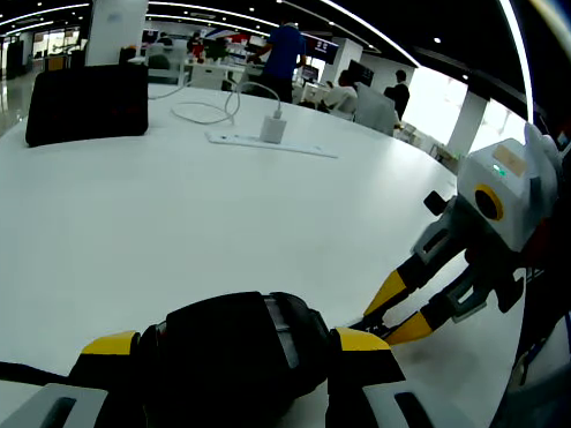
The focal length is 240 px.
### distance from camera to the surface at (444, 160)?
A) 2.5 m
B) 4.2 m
B

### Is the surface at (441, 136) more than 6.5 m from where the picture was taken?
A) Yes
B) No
B

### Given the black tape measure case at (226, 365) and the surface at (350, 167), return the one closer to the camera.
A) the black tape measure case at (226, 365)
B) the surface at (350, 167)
A

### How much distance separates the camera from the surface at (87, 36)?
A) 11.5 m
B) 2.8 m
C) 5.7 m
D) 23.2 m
B

